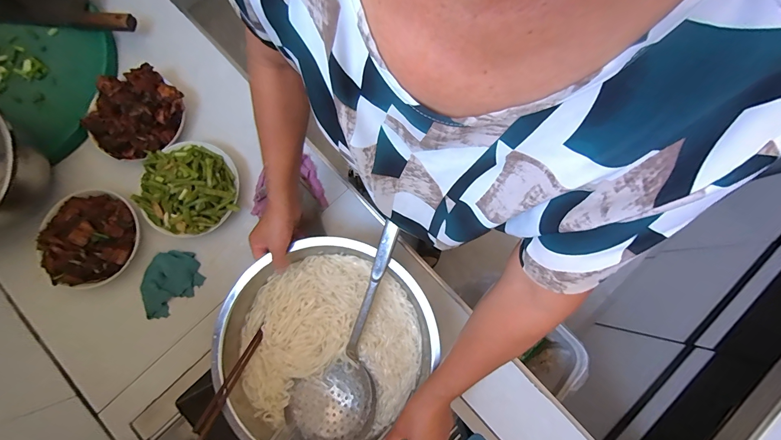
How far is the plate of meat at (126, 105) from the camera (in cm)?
61.2
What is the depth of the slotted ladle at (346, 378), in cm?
51.8
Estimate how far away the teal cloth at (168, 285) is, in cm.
60.8
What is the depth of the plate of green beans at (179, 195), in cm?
60.3
